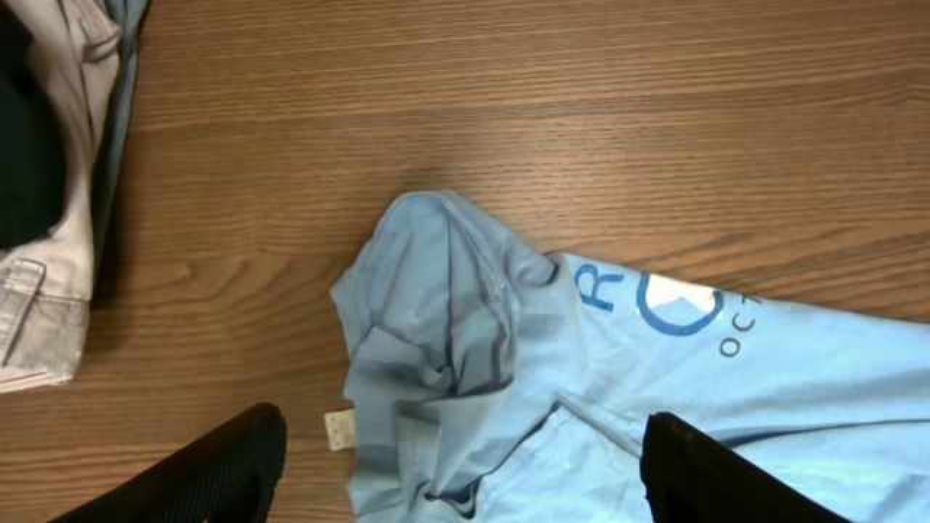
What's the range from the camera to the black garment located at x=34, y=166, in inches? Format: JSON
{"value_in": 8.8}
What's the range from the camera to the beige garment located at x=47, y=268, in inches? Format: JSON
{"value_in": 9.7}
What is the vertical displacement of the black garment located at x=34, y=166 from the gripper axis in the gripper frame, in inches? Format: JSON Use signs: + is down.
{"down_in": -0.6}
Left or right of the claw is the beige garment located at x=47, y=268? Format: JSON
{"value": "left"}
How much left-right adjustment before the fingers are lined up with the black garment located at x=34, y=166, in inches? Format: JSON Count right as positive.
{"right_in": -8.1}
